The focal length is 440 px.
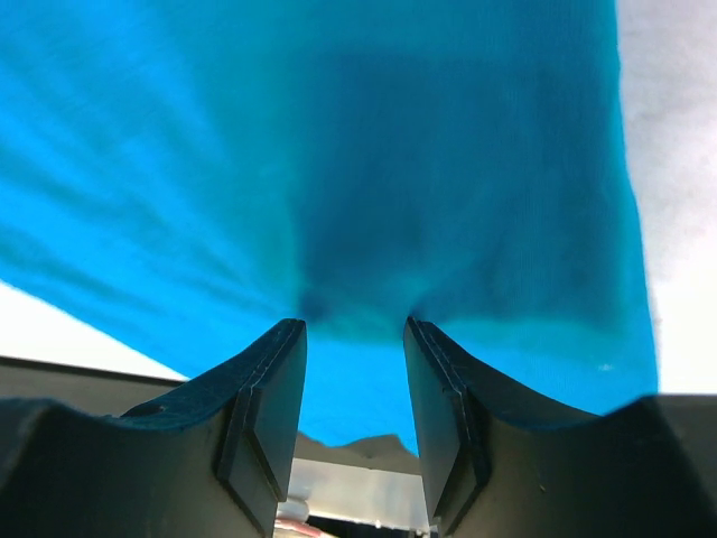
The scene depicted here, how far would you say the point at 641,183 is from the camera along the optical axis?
9.6 centimetres

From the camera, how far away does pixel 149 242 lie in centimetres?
14.6

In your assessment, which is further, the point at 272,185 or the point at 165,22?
the point at 272,185

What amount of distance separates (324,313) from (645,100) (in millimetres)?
114

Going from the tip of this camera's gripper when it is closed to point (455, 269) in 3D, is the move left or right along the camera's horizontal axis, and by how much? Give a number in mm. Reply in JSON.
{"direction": "right", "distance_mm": 32}

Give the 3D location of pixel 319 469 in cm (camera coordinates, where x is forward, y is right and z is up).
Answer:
(40.1, -3.3, -18.4)

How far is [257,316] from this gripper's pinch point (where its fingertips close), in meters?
0.04

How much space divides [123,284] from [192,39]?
0.365 feet

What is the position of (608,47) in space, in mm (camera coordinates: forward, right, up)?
(74, 43, 38)

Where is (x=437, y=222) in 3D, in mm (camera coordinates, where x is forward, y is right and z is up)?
(118, 22, 12)

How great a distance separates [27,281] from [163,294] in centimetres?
5.8

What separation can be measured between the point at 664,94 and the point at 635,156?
0.047 feet

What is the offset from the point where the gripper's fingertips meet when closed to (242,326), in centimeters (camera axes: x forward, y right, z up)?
(3.0, -4.3, -0.5)

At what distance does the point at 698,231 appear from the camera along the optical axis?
104mm

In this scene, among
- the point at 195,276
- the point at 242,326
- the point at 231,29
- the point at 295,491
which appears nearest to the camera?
the point at 231,29

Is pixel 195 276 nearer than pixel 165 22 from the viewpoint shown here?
No

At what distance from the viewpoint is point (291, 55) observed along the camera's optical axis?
3.50 inches

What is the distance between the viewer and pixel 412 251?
0.418 ft

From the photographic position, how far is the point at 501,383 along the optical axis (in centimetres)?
8.7

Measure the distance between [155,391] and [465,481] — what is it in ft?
0.84

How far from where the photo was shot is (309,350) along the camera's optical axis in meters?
0.18

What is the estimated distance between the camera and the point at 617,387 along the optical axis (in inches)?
6.51

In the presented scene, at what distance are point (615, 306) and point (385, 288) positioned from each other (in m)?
0.07

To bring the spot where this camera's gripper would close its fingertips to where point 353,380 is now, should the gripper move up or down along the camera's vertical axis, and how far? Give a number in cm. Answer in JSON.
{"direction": "down", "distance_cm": 3.3}

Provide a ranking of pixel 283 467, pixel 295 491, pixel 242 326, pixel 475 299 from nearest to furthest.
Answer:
pixel 283 467 → pixel 475 299 → pixel 242 326 → pixel 295 491

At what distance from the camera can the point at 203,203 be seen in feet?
0.42

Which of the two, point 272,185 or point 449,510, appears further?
point 272,185
